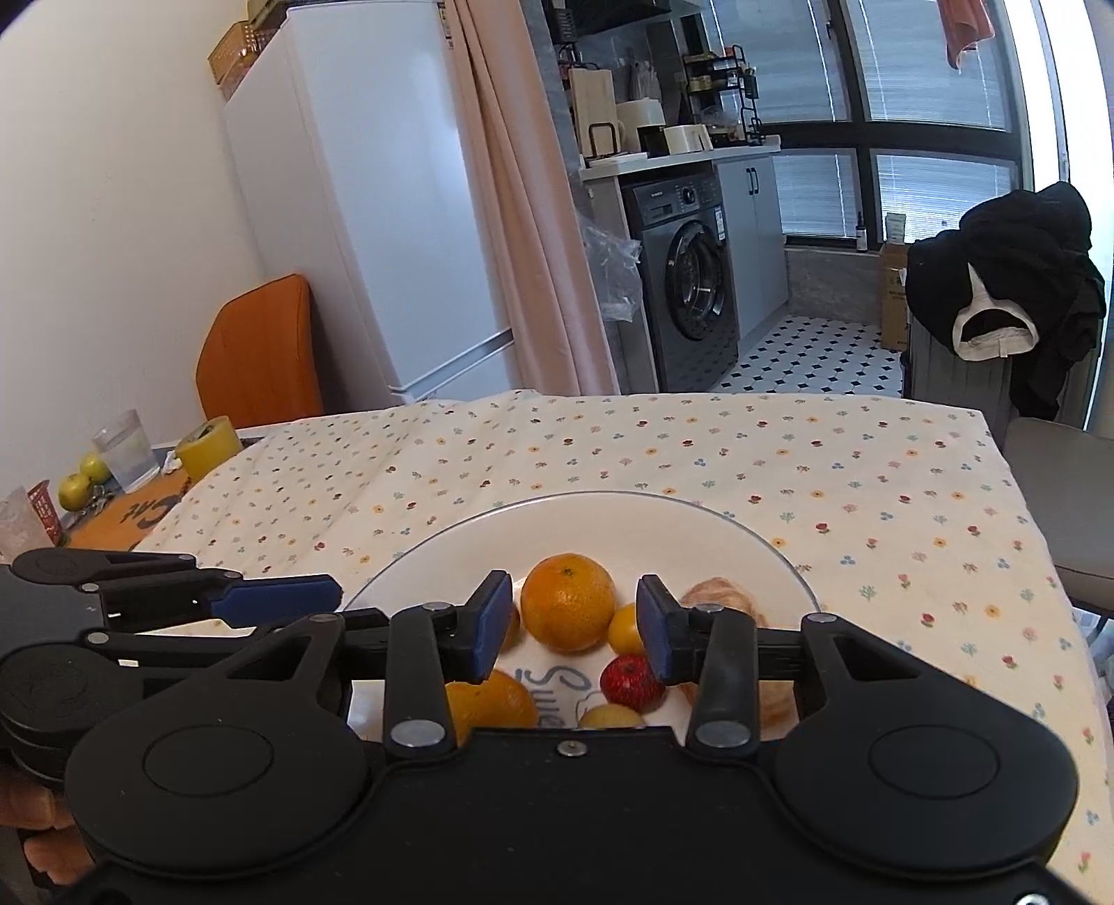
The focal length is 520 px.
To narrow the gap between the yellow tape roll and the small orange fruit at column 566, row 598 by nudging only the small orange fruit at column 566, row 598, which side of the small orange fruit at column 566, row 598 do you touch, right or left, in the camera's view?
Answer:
right
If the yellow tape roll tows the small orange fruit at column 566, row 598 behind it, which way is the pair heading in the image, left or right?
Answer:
left
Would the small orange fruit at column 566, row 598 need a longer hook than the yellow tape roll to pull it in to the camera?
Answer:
no
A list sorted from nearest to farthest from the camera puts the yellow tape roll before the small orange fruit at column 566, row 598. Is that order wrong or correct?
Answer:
wrong
